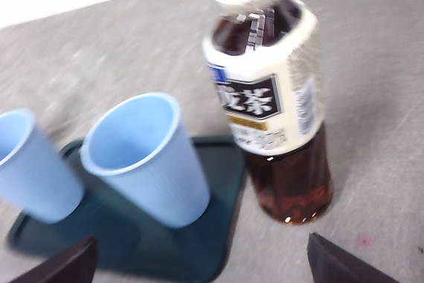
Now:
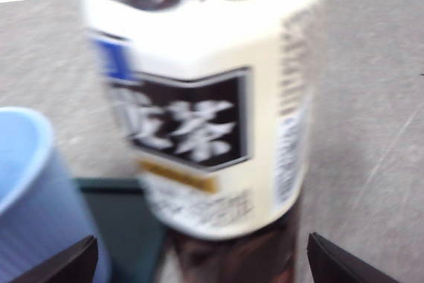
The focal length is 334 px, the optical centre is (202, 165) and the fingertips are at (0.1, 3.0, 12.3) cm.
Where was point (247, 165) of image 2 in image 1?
[281, 115]
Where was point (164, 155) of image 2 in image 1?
[241, 113]
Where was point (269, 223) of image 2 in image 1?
[298, 148]
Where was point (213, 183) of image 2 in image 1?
[265, 125]
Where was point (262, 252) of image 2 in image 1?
[299, 167]
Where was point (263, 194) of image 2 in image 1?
[292, 130]
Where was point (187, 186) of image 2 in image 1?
[252, 128]
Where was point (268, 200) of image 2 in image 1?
[296, 134]
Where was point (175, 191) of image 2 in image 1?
[247, 131]
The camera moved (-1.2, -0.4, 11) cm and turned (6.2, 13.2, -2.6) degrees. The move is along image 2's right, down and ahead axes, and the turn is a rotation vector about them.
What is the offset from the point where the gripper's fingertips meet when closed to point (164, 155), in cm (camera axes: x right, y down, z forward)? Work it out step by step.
In image 1: (241, 113)
Lens distortion: small
Without the rotation = (241, 113) rotated by (-6.2, -13.2, 2.6) degrees = (165, 150)
Parallax in y = 150 - 155 = -5 px, too small to triangulate
Depth by eye ≈ 10.4 cm
Right of the camera = (x - centre x) · depth / focal length = (164 - 202) · 10.4 / 334 = -1.2 cm
Down from the camera = (y - centre y) · depth / focal length = (155 - 165) · 10.4 / 334 = -0.3 cm
Offset = (right, down, depth) - fingertips = (-1.2, -0.3, 10.4) - (0.1, 3.0, 12.3) = (-1.3, -3.3, -1.9) cm
Would the fingertips close on that exact spot? no
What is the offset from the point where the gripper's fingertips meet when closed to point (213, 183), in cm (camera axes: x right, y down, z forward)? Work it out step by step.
In image 1: (265, 125)
Lens distortion: small
Without the rotation = (265, 125) rotated by (-6.2, -13.2, 2.6) degrees = (188, 163)
Parallax in x = 188 - 213 = -25 px
Pixels from centre = 188 - 202 = -14 px
Depth = (focal length · move right - pixels from centre · move ahead) / parallax = (334 · (-1.2) - (-14) · 11) / (-25) = (-400.8 - (-154)) / (-25) = -246.8 / (-25) = 9.9 cm
Right of the camera = (x - centre x) · depth / focal length = (213 - 202) · 9.9 / 334 = 0.3 cm
Down from the camera = (y - centre y) · depth / focal length = (183 - 165) · 9.9 / 334 = 0.5 cm
Offset = (right, down, depth) - fingertips = (0.3, 0.5, 9.9) - (0.1, 3.0, 12.3) = (0.2, -2.5, -2.4) cm
Would the fingertips close on that exact spot? no
